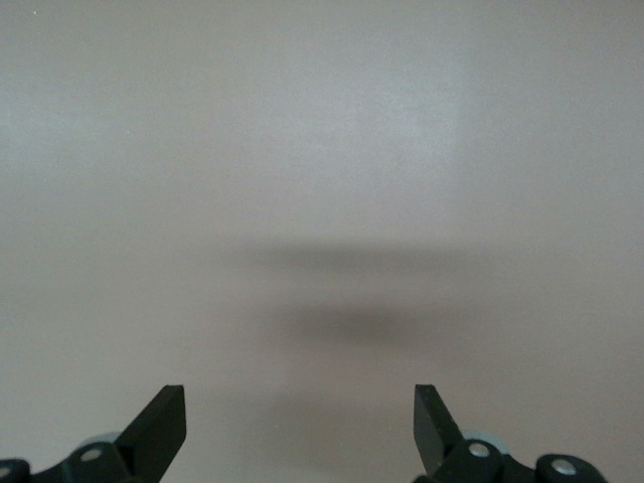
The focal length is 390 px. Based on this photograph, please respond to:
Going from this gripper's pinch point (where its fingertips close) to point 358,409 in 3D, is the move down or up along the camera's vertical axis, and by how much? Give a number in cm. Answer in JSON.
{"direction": "down", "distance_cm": 14.0}

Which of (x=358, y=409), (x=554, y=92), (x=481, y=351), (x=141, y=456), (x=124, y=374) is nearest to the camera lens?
(x=141, y=456)

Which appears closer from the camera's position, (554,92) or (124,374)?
(554,92)

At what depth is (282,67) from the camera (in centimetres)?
43.0

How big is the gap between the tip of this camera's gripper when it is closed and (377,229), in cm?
30.1

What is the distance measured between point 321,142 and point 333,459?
1.297ft

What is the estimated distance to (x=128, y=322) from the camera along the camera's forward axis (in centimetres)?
50.2

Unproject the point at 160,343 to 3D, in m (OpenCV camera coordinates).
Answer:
(-0.213, 0.126, 0.501)

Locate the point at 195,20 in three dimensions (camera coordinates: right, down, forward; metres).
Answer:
(-0.145, -0.252, 0.433)

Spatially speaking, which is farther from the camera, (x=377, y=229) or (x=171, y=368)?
(x=171, y=368)

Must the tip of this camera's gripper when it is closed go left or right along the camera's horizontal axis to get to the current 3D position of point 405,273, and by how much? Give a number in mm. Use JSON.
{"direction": "right", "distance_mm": 102}

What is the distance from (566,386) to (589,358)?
0.137ft

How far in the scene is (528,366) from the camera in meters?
0.449

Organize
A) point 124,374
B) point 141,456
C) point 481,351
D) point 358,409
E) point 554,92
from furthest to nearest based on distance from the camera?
1. point 124,374
2. point 358,409
3. point 481,351
4. point 554,92
5. point 141,456

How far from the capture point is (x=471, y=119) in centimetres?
41.5

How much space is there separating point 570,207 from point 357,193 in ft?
0.751

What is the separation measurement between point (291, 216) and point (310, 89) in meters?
0.144

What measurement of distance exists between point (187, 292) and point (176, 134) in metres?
0.191

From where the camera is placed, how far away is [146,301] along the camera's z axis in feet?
1.622

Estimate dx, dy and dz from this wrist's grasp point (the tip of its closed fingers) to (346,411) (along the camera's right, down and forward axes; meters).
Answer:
(0.037, 0.144, 0.321)

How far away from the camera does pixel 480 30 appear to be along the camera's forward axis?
400mm

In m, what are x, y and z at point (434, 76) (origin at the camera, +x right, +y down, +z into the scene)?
(0.116, -0.180, 0.413)

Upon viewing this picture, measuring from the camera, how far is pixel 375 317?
462 millimetres

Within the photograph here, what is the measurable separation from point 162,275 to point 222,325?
9.8cm

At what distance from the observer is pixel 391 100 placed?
42.1 cm

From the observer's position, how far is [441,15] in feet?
1.320

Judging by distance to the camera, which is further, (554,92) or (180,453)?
(180,453)
